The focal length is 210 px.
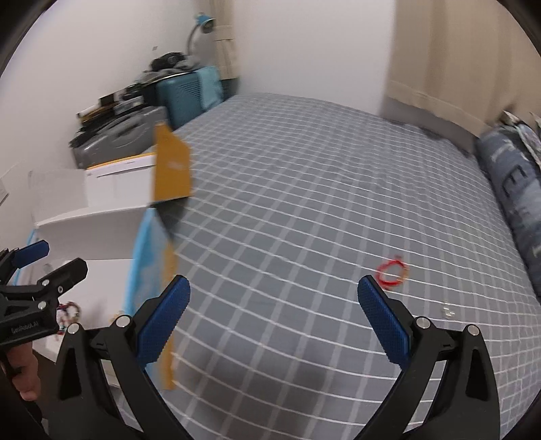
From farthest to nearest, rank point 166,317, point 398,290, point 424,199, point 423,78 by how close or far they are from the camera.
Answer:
1. point 423,78
2. point 424,199
3. point 398,290
4. point 166,317

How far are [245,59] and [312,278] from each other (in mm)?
1216

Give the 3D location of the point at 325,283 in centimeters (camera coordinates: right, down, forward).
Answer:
(8.0, 10.0, 32.0)

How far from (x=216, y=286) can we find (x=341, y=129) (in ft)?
2.55

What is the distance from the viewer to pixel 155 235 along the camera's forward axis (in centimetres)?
24.6

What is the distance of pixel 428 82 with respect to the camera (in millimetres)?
591

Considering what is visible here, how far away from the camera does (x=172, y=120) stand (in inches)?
32.00

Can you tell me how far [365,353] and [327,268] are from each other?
0.16 metres

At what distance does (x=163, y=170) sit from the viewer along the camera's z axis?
284 mm

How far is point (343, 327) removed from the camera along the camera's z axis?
26.2 cm

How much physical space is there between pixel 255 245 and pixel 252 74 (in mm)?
1094

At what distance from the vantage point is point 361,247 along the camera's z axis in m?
0.38

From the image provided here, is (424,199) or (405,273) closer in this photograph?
(405,273)

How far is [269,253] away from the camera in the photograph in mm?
359

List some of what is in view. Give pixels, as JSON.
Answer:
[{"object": "box", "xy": [95, 217]}]

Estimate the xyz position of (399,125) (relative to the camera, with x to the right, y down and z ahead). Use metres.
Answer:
(0.610, -0.475, 0.826)

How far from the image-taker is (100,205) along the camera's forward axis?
42.5 cm

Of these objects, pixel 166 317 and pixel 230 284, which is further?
pixel 230 284
